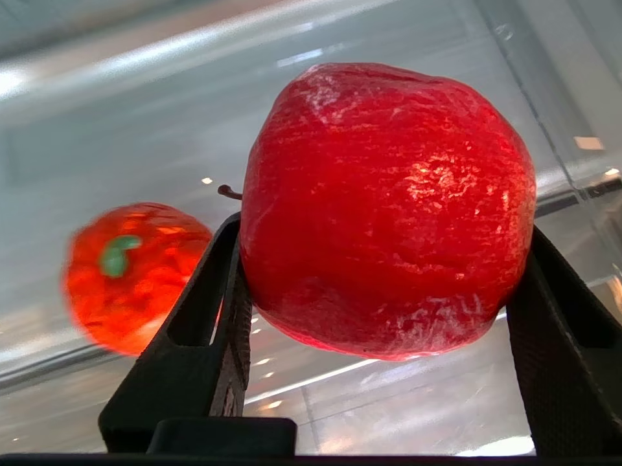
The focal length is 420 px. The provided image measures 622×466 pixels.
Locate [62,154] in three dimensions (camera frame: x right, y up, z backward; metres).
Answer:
(-0.156, 0.050, -0.272)

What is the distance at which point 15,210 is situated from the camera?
10.63 inches

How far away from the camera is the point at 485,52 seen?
249 millimetres

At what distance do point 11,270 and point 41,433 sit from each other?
0.398 ft

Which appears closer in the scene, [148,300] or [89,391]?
[148,300]

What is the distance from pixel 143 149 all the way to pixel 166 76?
50 millimetres

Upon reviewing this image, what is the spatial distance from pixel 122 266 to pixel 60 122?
0.456ft

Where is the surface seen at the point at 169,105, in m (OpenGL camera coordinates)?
(-0.089, 0.081, -0.270)

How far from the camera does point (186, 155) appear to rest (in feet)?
0.87

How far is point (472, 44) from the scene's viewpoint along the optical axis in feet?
0.82

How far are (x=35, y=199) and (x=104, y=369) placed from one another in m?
0.13

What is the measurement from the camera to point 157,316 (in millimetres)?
198

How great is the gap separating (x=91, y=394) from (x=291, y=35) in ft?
0.93

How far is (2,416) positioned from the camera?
30.8 cm

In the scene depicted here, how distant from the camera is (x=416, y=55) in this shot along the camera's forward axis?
255mm

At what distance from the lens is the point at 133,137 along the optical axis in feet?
0.88

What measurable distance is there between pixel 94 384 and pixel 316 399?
158mm

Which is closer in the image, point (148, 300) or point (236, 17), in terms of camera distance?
point (148, 300)

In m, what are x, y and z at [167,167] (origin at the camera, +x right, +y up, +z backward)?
(-0.088, 0.040, -0.264)

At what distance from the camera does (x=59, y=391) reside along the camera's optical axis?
30.7cm
